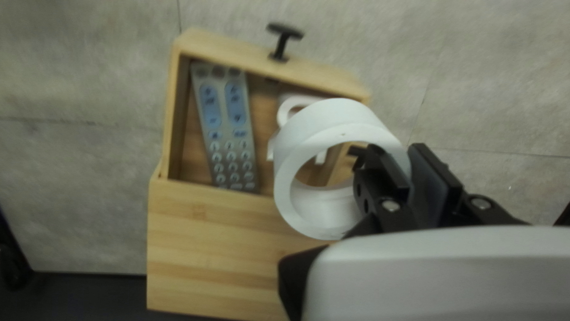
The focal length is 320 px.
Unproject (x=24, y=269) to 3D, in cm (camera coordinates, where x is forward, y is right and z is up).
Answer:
(57.7, -46.8, -19.3)

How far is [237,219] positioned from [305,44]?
21.3 centimetres

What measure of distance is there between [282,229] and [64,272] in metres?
0.532

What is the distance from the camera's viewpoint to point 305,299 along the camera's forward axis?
0.242ft

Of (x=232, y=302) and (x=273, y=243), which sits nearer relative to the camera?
(x=273, y=243)

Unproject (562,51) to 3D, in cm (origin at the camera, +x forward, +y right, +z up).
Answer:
(37.7, 33.0, 13.1)

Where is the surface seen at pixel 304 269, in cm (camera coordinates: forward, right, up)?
(10.0, 0.7, -3.4)

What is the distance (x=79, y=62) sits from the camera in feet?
1.241

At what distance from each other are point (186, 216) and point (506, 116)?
1.388ft

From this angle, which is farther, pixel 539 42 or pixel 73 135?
pixel 73 135

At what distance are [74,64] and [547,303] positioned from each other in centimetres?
46.0

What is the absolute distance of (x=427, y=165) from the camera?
0.135m

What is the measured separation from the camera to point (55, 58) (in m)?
0.376

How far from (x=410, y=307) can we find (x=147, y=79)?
1.314 feet

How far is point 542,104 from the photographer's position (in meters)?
0.416

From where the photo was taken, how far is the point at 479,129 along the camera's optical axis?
437 millimetres

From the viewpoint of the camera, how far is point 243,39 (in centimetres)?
36.6

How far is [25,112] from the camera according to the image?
16.31 inches

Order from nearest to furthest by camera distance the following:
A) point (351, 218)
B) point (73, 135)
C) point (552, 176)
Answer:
1. point (351, 218)
2. point (73, 135)
3. point (552, 176)

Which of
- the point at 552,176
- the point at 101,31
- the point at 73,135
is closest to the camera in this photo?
the point at 101,31

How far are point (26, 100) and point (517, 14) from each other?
0.593 m

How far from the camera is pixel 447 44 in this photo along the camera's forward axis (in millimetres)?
371

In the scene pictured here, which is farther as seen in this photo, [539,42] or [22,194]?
[22,194]
